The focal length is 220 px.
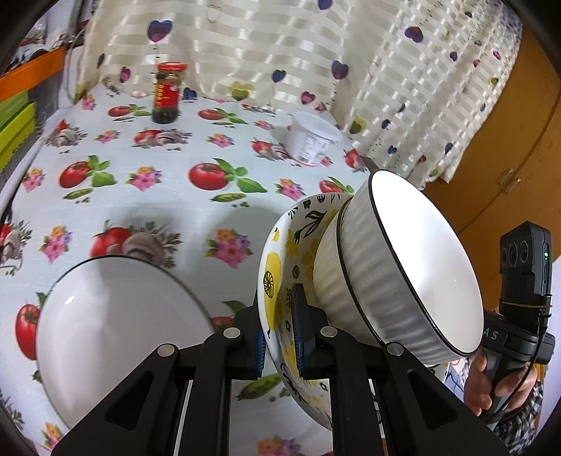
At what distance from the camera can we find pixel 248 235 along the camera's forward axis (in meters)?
0.283

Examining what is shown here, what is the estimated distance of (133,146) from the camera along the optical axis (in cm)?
30.3

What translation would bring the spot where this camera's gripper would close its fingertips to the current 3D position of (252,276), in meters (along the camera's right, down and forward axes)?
(-0.031, 0.014, 0.121)

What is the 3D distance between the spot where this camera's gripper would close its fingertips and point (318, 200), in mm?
66

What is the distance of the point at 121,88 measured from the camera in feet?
1.208

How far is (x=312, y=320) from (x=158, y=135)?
16.95 inches

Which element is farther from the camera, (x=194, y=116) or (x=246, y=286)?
(x=194, y=116)

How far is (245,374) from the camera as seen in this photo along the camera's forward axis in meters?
0.064

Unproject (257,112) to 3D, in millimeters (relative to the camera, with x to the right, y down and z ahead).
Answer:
(-62, -358, 555)

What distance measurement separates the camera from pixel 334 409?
0.153 feet

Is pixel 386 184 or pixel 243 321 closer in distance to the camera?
pixel 243 321

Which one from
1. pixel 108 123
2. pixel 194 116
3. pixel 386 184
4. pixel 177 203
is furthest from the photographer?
pixel 194 116

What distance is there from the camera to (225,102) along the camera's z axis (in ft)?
1.739

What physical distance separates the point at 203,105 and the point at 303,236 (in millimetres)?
536

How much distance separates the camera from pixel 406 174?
2.787 feet

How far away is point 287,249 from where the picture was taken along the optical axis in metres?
0.127

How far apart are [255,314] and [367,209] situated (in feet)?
0.212

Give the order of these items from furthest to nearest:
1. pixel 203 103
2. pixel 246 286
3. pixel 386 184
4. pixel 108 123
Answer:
pixel 203 103 → pixel 108 123 → pixel 246 286 → pixel 386 184

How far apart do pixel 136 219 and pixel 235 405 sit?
24.3cm

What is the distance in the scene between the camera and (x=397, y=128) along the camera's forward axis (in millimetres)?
716

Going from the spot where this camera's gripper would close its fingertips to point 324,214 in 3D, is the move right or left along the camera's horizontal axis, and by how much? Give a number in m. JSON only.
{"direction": "right", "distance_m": 0.032}

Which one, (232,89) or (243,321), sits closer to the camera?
(243,321)

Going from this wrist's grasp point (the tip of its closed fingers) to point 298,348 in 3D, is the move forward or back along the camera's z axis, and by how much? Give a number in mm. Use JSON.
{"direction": "back", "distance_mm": 59}

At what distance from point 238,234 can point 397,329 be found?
23.5 centimetres

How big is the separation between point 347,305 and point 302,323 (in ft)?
0.069

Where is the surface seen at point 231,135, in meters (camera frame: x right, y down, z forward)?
(-0.103, -0.215, 0.422)

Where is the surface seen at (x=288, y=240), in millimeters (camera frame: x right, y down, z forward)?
(6, 3, 129)
